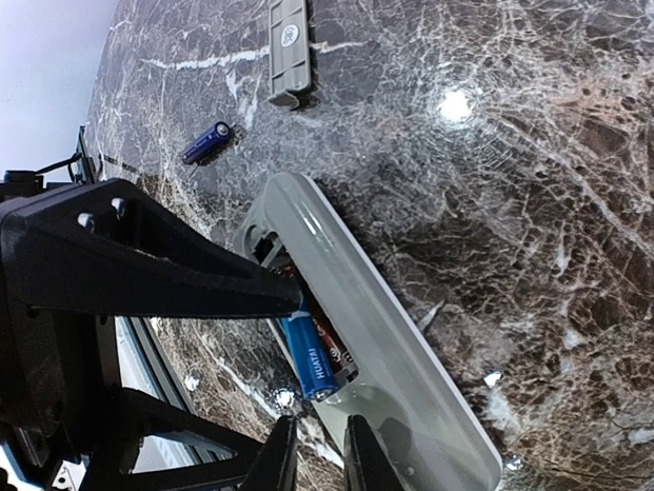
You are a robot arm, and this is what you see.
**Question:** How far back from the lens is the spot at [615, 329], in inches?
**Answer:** About 2.8 in.

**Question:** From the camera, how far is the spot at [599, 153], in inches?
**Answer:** About 2.8 in.

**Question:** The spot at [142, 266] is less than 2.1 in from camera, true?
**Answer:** No.

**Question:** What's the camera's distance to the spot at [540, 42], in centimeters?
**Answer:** About 7.9 cm.

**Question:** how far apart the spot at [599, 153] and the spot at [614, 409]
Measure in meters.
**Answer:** About 0.068 m.

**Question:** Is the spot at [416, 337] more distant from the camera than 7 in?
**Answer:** No.

